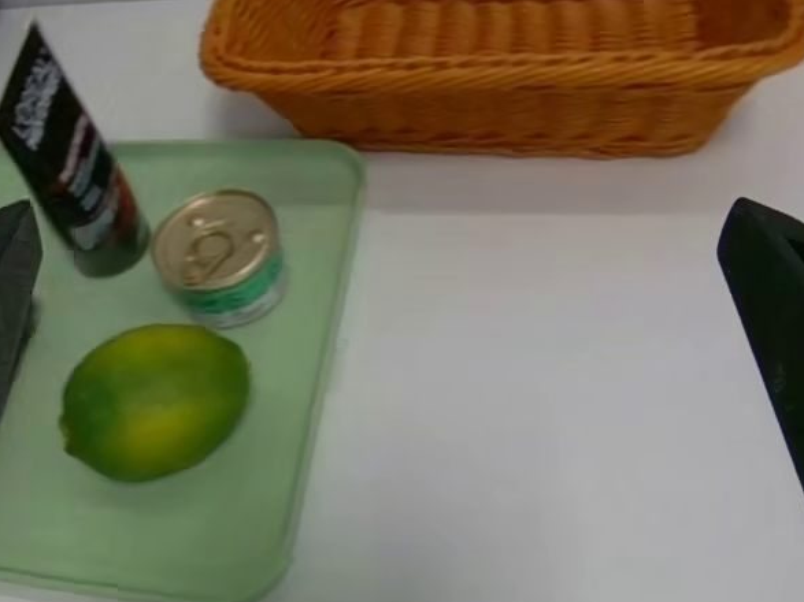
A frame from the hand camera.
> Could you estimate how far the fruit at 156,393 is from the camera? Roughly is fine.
About 366 mm
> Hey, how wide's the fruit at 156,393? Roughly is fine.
About 77 mm
